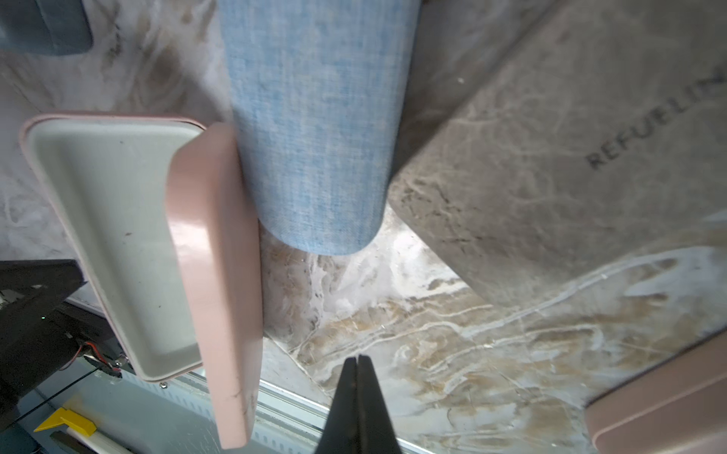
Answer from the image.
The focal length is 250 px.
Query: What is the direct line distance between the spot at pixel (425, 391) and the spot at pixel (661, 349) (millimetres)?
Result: around 124mm
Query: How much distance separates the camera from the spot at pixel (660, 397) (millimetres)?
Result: around 117mm
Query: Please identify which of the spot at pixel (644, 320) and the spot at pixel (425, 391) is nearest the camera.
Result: the spot at pixel (644, 320)
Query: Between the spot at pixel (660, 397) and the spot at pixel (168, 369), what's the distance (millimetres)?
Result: around 275mm
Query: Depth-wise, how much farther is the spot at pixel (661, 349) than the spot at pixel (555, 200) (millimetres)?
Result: around 46mm
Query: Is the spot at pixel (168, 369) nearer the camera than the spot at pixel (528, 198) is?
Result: no
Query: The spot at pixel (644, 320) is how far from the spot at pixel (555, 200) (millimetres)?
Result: around 97mm
